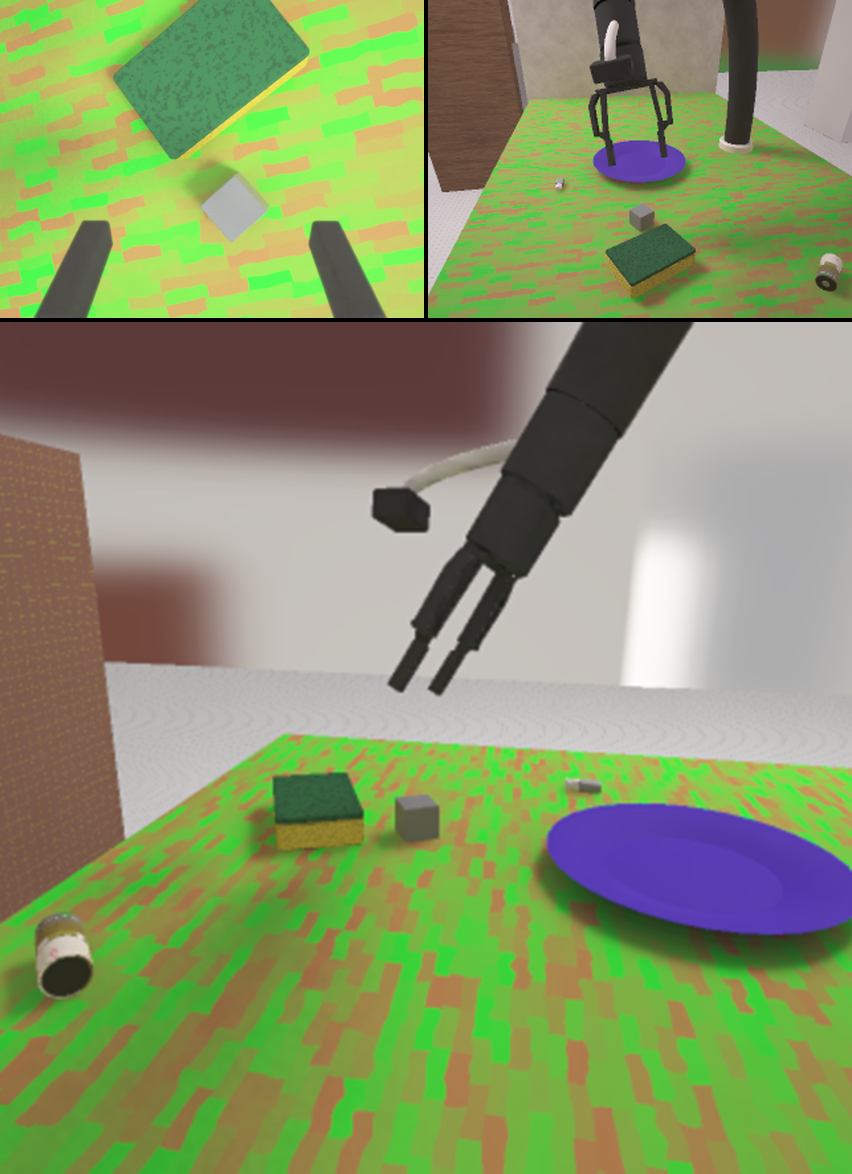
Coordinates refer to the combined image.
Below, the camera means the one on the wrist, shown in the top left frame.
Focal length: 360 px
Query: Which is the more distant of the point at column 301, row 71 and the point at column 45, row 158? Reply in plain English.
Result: the point at column 45, row 158
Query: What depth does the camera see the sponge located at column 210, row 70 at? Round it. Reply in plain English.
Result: I'd say 23 cm.
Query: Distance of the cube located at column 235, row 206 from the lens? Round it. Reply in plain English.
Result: 23 cm from the camera.
